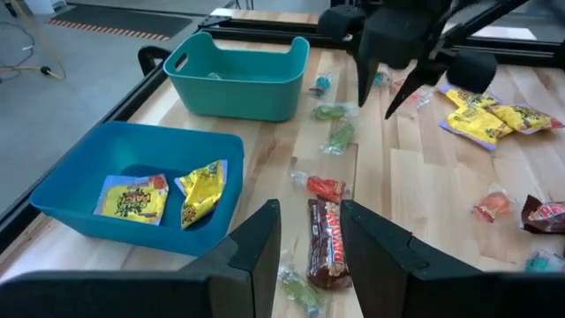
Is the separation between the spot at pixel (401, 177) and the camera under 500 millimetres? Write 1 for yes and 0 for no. 1
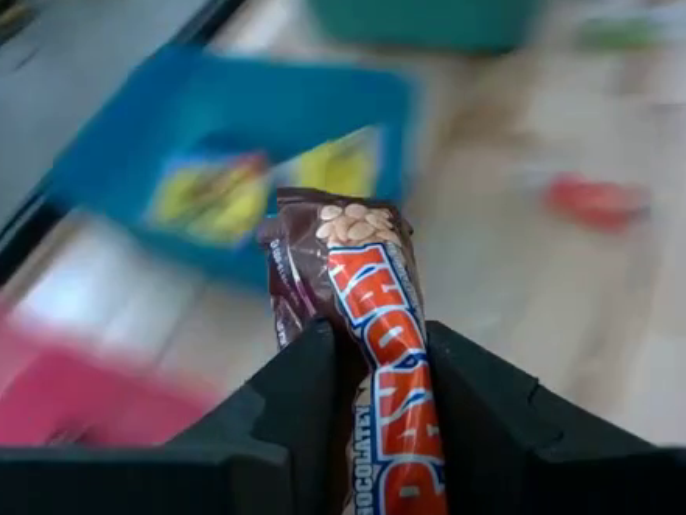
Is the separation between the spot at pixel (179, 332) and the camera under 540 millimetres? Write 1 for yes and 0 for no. 1
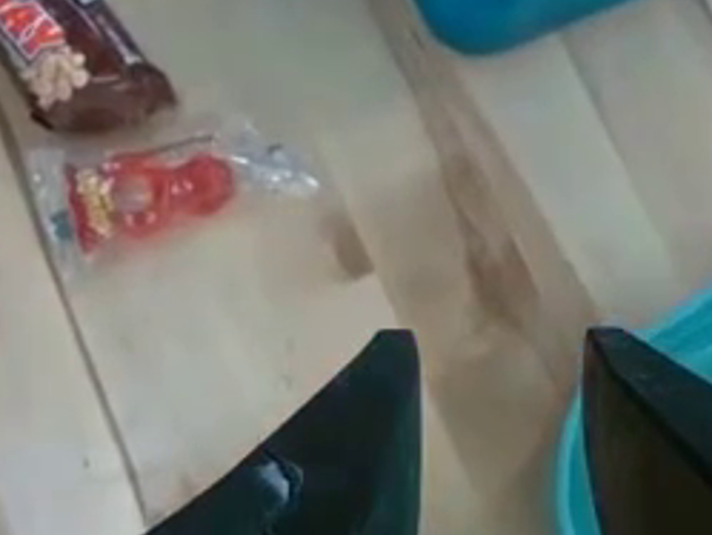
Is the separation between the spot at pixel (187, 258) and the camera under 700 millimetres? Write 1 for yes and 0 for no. 1
